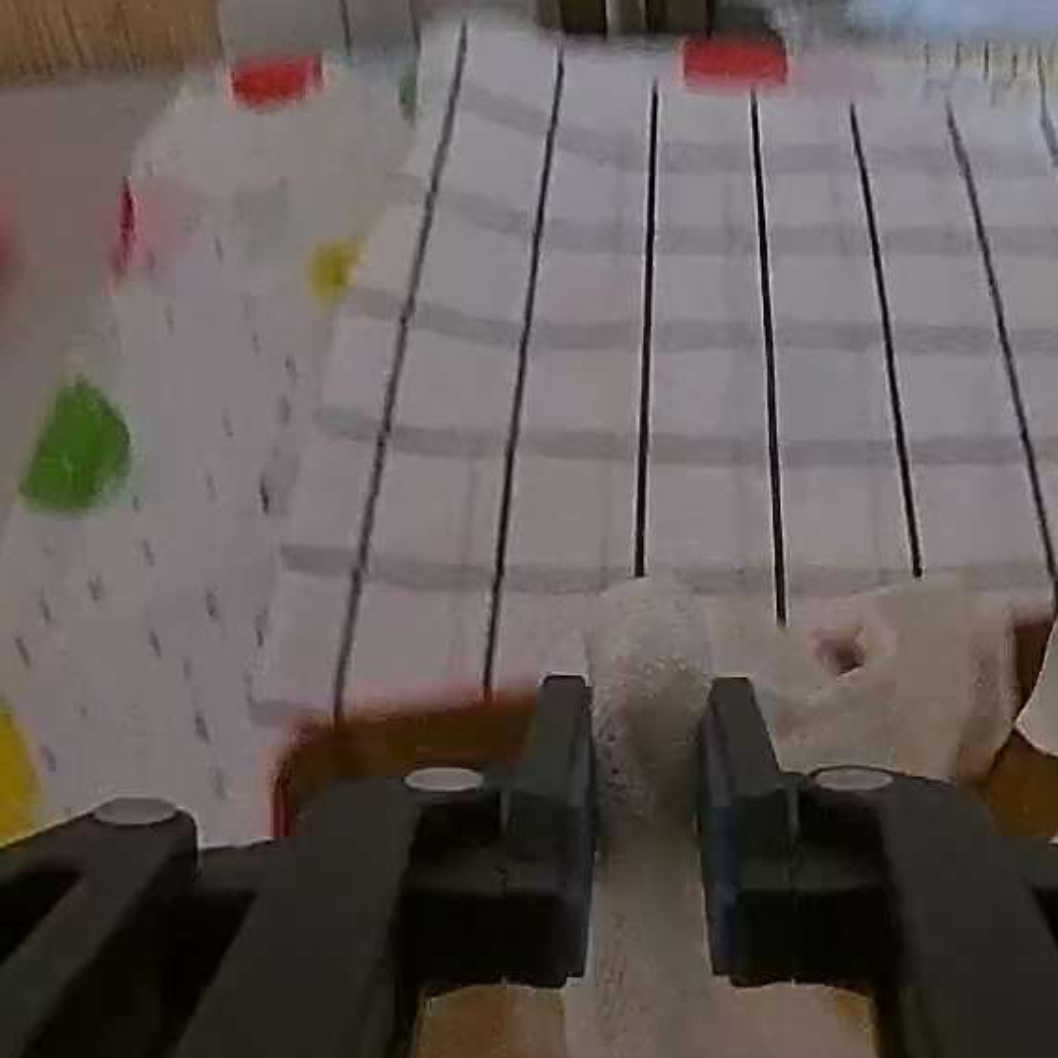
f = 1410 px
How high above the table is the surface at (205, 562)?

approx. 0.0 centimeters

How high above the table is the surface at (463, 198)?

approx. 1.7 centimeters

